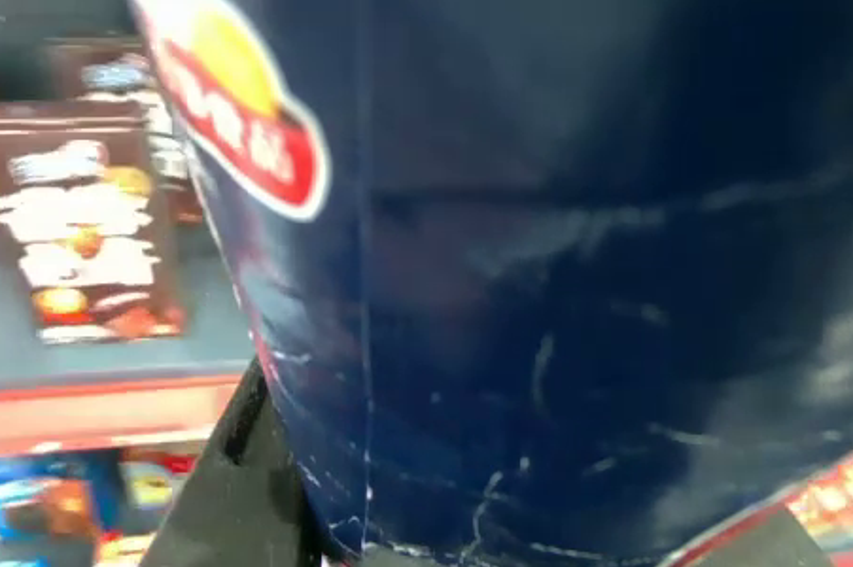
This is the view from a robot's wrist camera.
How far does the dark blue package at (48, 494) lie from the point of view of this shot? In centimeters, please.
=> approximately 68.6cm
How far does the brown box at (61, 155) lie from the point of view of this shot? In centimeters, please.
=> approximately 32.3cm
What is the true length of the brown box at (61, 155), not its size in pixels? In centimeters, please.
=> approximately 14.7cm
